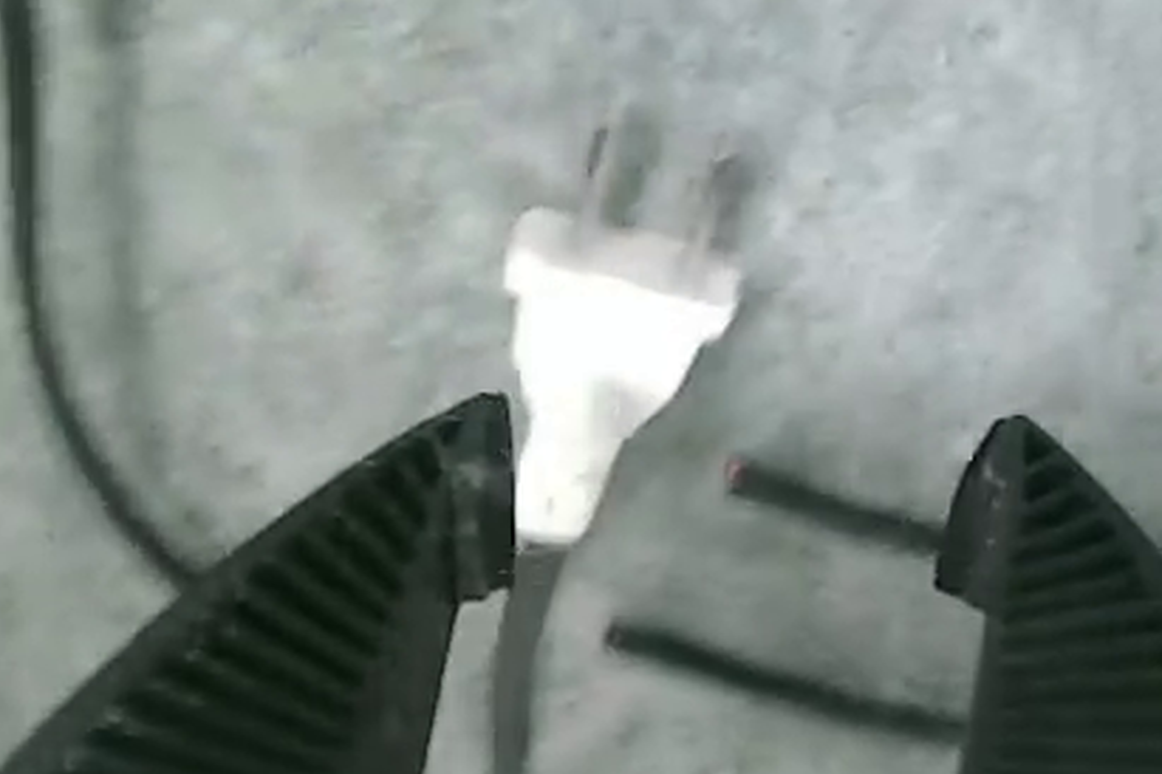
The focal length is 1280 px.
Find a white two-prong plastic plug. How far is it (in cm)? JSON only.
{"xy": [617, 312], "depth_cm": 15.3}
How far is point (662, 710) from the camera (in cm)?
18.9
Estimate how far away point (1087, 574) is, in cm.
10.1
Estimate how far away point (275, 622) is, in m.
0.097
